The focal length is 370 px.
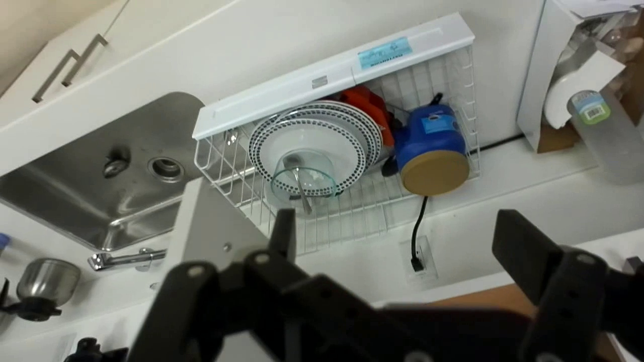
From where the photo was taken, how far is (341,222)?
40.03 inches

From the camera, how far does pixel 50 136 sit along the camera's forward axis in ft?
2.912

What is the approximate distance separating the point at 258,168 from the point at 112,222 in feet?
2.249

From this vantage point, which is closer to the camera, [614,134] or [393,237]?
[614,134]

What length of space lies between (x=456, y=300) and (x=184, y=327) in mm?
484

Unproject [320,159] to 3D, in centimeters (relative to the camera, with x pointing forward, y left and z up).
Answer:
(82.9, 0.8, 5.2)

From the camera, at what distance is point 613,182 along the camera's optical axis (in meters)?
0.796

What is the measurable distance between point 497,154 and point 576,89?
0.252m

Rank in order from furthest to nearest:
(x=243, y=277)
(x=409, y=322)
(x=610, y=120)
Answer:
(x=610, y=120) → (x=243, y=277) → (x=409, y=322)

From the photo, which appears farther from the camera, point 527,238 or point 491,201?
point 491,201

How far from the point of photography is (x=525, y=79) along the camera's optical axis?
824 millimetres

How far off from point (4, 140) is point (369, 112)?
2.862ft

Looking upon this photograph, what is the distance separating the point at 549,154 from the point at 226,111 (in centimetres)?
76.1

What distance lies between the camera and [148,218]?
1.208 metres

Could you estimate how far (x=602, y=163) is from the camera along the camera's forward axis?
30.04 inches

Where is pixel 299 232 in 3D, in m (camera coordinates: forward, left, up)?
(1.056, 0.072, -0.141)

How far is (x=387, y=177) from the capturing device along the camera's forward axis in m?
1.026

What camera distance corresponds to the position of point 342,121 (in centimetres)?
76.7

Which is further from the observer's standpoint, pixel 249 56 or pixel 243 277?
pixel 249 56

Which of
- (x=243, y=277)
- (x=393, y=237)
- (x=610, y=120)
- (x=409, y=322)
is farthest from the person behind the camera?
(x=393, y=237)

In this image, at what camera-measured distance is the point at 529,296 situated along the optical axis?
0.135 metres

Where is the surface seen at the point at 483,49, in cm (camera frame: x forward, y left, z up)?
(76.9, -33.2, 27.8)

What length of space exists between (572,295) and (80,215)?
1366mm
